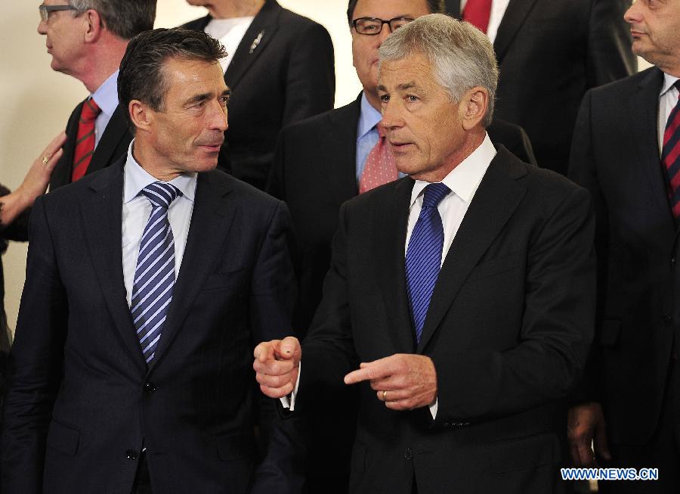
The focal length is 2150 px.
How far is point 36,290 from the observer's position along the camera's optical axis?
568 cm

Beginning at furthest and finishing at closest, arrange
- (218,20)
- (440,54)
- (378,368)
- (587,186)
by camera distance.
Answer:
(218,20)
(587,186)
(440,54)
(378,368)

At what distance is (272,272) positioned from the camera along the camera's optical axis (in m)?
5.68

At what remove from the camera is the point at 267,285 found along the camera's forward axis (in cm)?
566

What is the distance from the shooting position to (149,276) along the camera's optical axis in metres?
5.54

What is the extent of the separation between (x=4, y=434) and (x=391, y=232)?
4.02 feet

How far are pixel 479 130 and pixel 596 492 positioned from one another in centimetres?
316

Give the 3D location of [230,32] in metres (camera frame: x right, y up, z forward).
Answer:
(-0.42, 0.81, 8.19)

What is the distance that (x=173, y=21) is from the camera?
34.1 feet

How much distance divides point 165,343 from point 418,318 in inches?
27.7

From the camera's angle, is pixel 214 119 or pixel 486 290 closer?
pixel 486 290

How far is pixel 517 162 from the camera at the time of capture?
17.4 ft

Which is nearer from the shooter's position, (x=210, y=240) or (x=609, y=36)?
(x=210, y=240)

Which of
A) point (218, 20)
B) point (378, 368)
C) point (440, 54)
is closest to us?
point (378, 368)

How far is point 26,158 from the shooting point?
10.2 metres

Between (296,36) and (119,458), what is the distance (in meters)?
2.91

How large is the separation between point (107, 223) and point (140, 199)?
0.18m

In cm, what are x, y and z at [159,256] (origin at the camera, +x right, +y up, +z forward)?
(-47, -2, 559)

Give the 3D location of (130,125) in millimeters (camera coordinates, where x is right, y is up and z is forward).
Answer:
(-594, 342, 6098)

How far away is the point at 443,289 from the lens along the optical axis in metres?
4.93

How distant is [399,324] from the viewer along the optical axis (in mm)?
5062

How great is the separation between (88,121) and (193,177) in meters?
1.66

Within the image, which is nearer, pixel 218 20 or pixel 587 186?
pixel 587 186
